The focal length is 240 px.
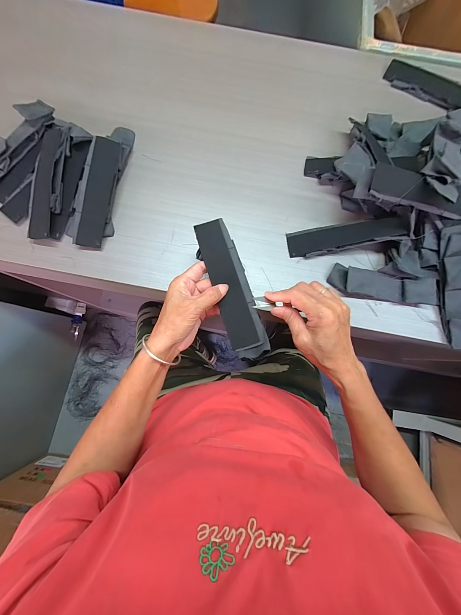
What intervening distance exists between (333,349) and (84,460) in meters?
0.32

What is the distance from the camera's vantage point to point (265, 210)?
45.1 centimetres

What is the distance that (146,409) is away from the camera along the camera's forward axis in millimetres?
317

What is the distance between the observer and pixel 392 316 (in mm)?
411

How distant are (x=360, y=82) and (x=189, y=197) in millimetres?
440

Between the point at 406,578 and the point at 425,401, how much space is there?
1.24 m

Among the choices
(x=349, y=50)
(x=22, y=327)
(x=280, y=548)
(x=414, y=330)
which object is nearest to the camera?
(x=280, y=548)

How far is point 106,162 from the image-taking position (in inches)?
16.04

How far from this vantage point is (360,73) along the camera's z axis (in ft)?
1.67

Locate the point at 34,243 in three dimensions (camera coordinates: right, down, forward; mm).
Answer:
(-334, -110, 411)

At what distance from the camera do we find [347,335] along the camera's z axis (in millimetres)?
294

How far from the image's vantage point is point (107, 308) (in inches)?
37.07

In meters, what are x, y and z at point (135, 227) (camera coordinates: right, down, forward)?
(-0.170, -0.142, 0.432)

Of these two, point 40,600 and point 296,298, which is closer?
point 40,600

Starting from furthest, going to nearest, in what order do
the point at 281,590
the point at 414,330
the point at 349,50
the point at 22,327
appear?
1. the point at 22,327
2. the point at 349,50
3. the point at 414,330
4. the point at 281,590

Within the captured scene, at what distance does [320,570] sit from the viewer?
0.566 ft

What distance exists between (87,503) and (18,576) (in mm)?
60

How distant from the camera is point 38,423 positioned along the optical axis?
91.8cm

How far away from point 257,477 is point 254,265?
0.31m

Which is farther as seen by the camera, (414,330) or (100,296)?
(100,296)

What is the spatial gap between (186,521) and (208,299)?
8.20 inches

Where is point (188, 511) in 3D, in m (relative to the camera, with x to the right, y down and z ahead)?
(-0.034, 0.163, 0.194)

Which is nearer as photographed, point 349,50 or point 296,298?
point 296,298
